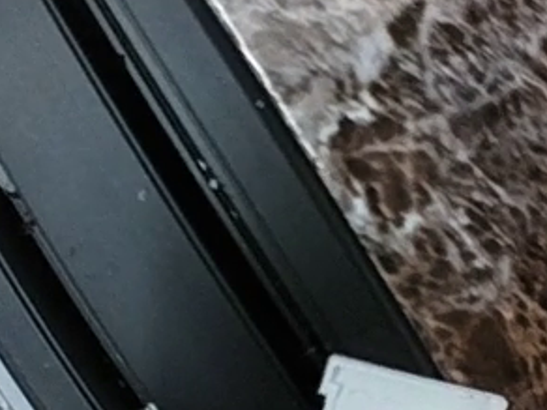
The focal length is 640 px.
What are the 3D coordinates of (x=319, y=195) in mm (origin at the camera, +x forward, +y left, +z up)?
(88, -6, 1)

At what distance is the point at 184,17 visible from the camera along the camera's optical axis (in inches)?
3.44

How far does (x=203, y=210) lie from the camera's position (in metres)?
0.09

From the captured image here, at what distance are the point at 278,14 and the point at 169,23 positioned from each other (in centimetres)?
1.5

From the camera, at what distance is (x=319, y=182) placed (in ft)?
0.29

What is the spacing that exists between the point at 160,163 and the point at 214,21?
0.071 feet

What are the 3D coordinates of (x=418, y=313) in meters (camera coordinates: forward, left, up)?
(0.088, -0.021, -0.015)

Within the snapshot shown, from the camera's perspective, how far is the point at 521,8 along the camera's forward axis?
0.266 ft

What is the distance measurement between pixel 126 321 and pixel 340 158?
0.04m

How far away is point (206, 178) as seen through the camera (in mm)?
90

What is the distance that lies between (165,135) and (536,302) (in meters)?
0.06

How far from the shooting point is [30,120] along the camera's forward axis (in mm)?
92

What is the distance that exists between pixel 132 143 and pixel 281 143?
2.2cm

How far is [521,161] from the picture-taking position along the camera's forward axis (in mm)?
84

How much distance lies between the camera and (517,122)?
0.273ft

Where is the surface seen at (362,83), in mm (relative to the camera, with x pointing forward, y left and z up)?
(85, -12, 17)

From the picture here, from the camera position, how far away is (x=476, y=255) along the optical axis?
0.09 m
